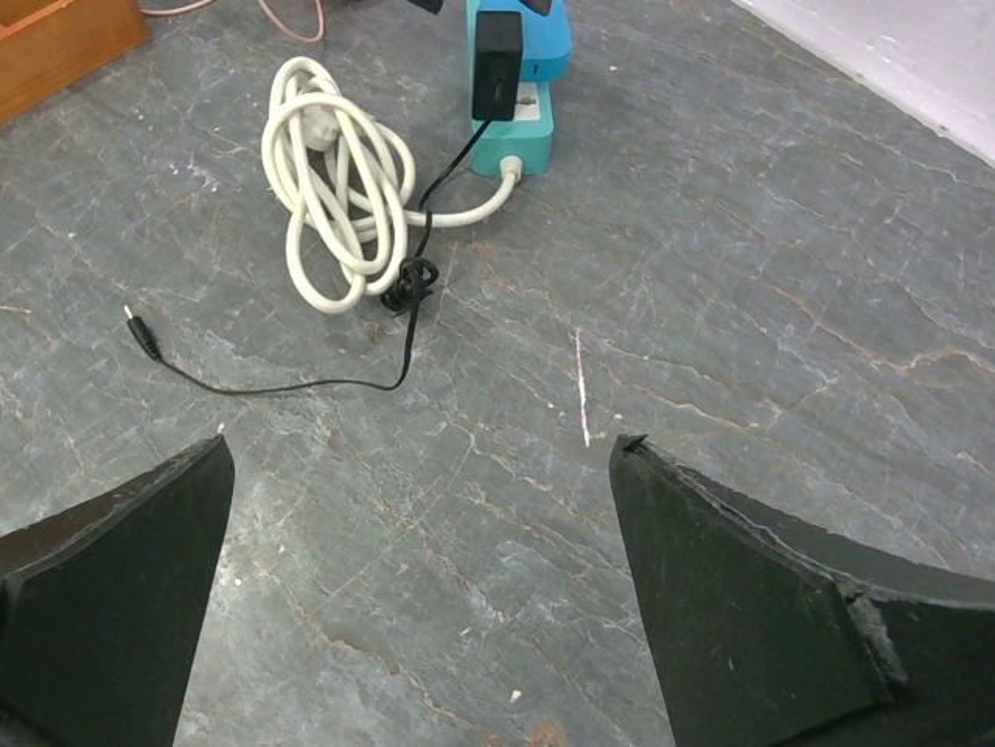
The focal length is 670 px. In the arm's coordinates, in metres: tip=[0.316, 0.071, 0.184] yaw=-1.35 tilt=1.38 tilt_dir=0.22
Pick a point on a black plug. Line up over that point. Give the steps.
Black plug: at (496, 55)
Going straight down, the gripper lands at: (420, 598)
Gap right in the image ≈ 0.039 m
Gap up in the image ≈ 0.268 m
Image right, in the arm's axes = (cos(yaw), sin(yaw)) = (cos(-1.35), sin(-1.35)) = (0.219, -0.976)
Image up, in the arm's axes = (-sin(yaw), cos(yaw)) = (0.976, 0.219)
Move = gap right × image right + gap up × image up = 0.039 × (0.219, -0.976) + 0.268 × (0.976, 0.219) = (0.270, 0.021) m
Goal = tip + move = (0.316, 0.071) + (0.270, 0.021) = (0.586, 0.092) m
Length of the move = √(0.270² + 0.021²) = 0.271 m
Already lined up (within 0.02 m)? 0.271 ≥ 0.02, so no
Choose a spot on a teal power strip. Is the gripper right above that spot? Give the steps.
Teal power strip: at (520, 139)
Going straight down, the gripper lands at: (420, 598)
Gap right in the image ≈ 0.056 m
Gap up in the image ≈ 0.256 m
Image right, in the arm's axes = (cos(yaw), sin(yaw)) = (cos(-1.35), sin(-1.35)) = (0.219, -0.976)
Image up, in the arm's axes = (-sin(yaw), cos(yaw)) = (0.976, 0.219)
Move = gap right × image right + gap up × image up = 0.056 × (0.219, -0.976) + 0.256 × (0.976, 0.219) = (0.262, 0.001) m
Goal = tip + move = (0.316, 0.071) + (0.262, 0.001) = (0.578, 0.072) m
Length of the move = √(0.262² + 0.001²) = 0.262 m
Lined up (within 0.02 m)? 0.262 ≥ 0.02, so no
